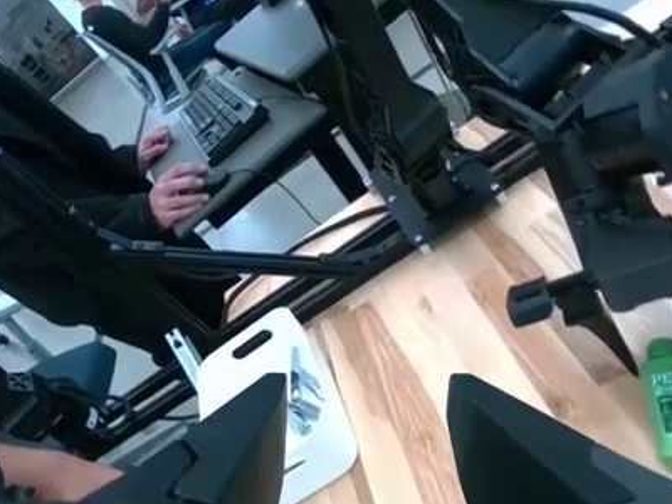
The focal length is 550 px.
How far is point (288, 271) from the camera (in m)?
0.68
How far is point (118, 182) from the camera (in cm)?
122.1
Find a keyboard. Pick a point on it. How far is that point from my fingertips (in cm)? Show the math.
Where the fingertips would meet: pixel (369, 395), depth ≈ 10.9 cm
Keyboard: pixel (224, 115), depth ≈ 114.7 cm
Ahead = object depth - fingertip depth = 114.7 - 10.9 = 103.8 cm
Right of the fingertips ≈ -20.5 cm
Down from the fingertips ≈ -41.4 cm
Total distance = √(ahead² + right² + down²) = √(103.8² + (-20.5)² + (-41.4)²) = 113.6 cm
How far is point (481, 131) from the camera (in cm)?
76.2
